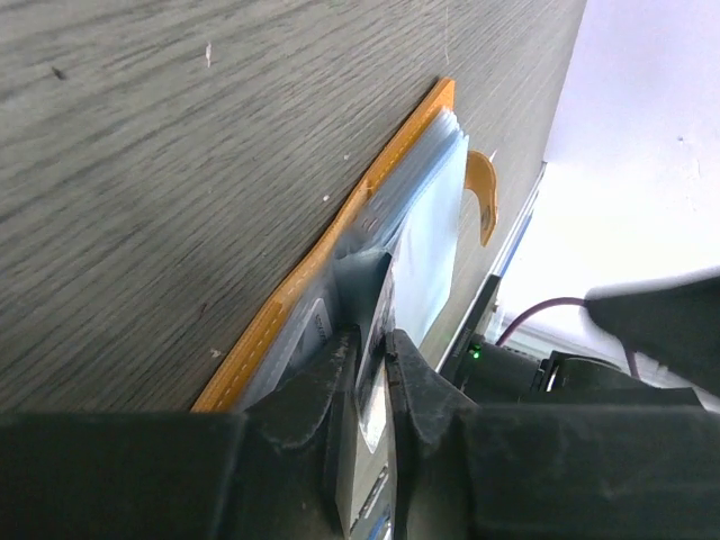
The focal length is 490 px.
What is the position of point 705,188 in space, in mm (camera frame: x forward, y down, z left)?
(515, -89, -379)

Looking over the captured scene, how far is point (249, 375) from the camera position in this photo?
0.106 metres

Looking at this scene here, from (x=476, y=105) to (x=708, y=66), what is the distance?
381mm

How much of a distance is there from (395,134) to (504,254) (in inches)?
15.45

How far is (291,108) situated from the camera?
94 millimetres

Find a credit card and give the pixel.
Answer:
(374, 411)

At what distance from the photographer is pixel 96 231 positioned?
0.065 m

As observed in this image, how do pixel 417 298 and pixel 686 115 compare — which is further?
pixel 686 115

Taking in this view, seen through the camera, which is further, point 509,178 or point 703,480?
point 509,178

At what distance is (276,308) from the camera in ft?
0.365

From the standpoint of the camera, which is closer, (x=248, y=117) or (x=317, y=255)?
(x=248, y=117)

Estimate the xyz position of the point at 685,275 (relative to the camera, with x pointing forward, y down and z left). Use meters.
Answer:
(0.592, 0.006, -0.409)

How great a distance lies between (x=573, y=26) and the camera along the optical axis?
412 mm

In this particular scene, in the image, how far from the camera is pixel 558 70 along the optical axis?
1.369 feet

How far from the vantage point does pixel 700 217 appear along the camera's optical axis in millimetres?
537

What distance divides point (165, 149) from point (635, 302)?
0.130 metres

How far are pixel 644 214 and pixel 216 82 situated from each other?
2.015 feet

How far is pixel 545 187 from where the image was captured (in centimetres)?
61.1
